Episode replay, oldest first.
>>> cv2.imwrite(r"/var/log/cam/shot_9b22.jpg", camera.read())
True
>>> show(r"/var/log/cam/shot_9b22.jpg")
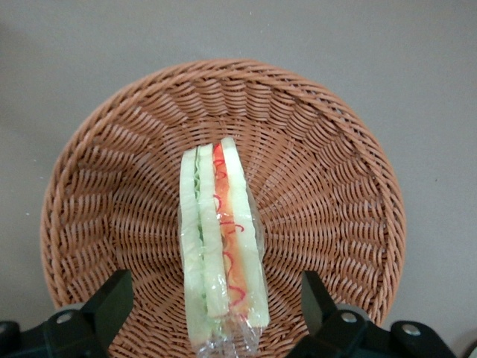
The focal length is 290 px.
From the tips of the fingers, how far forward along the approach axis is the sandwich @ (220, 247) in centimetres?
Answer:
about 2.2 centimeters
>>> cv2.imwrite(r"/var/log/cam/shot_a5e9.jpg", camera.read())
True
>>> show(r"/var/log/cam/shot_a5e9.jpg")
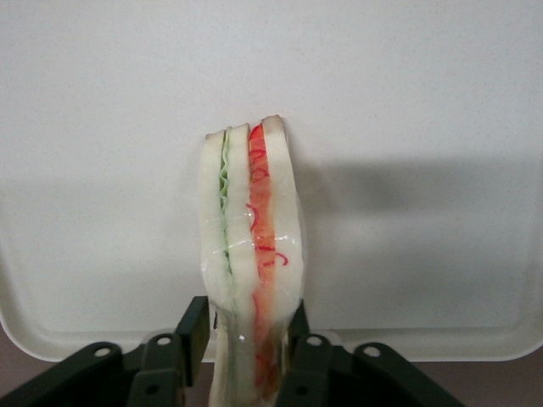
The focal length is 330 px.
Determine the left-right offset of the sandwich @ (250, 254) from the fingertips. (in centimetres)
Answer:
0.2 centimeters to the right
